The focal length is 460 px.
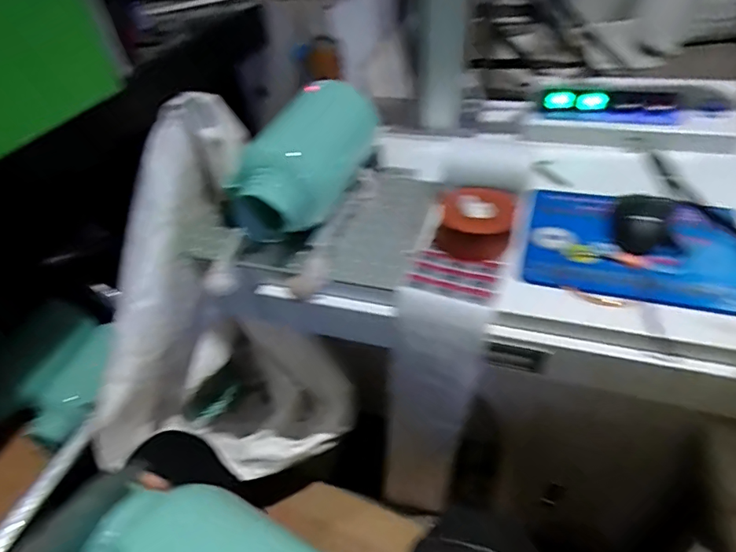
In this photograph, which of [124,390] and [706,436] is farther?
[124,390]

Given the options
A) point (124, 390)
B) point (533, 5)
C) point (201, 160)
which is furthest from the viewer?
point (533, 5)

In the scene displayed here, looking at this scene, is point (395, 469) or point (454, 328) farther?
point (395, 469)

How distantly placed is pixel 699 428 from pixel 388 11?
1.523 meters

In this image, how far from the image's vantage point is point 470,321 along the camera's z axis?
53.2 centimetres

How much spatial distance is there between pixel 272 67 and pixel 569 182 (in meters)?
1.122

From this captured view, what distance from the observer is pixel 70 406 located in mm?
861

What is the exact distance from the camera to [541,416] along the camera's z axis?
0.699m

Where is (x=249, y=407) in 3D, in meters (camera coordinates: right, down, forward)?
(-0.310, 0.345, 1.206)

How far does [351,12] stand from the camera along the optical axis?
4.667 ft

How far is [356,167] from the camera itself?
654mm

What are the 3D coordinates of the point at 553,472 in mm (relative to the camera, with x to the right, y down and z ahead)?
(290, 306, 717)

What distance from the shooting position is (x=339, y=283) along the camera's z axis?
0.567 m

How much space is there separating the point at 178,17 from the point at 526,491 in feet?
3.734

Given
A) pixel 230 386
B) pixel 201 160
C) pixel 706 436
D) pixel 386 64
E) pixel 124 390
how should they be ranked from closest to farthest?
pixel 706 436 → pixel 124 390 → pixel 201 160 → pixel 230 386 → pixel 386 64

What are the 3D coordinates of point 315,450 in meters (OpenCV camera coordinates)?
(-0.093, 0.309, 0.816)

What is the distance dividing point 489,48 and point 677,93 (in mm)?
1503

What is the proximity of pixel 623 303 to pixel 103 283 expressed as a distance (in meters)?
1.005

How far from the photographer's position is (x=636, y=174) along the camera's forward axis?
0.715 m

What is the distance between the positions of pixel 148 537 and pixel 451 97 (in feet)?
2.621

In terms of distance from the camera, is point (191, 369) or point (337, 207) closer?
point (337, 207)

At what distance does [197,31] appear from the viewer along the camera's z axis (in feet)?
3.319

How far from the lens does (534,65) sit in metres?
1.882
